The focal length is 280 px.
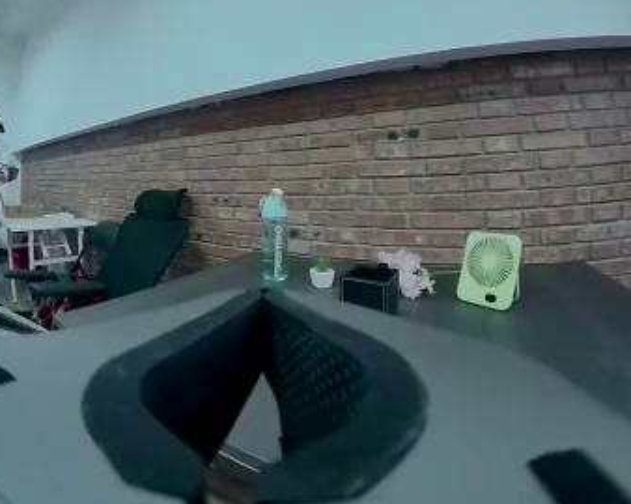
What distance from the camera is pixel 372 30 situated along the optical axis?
73.3 centimetres

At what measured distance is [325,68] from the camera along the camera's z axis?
0.819m

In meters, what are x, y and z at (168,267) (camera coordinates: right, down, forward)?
(-0.796, 0.123, 1.476)

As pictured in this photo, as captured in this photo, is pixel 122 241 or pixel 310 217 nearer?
pixel 310 217

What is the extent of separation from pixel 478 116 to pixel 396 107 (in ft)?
0.927

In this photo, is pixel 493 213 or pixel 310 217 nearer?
pixel 493 213

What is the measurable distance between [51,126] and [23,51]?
8.061ft

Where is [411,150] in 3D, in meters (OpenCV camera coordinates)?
(0.341, -0.332, 0.921)

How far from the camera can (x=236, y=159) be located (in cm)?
118.2

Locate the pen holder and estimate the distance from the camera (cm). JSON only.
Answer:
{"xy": [370, 288], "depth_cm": 52.9}

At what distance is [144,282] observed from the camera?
42.42 inches

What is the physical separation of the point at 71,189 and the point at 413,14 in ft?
8.937

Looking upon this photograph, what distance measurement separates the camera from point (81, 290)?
29.95 inches

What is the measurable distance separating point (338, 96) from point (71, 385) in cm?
110.5

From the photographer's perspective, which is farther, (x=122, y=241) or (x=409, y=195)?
(x=122, y=241)

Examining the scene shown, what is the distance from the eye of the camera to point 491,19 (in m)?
0.603

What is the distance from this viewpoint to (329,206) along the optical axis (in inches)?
42.21

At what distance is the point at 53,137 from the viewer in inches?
66.87
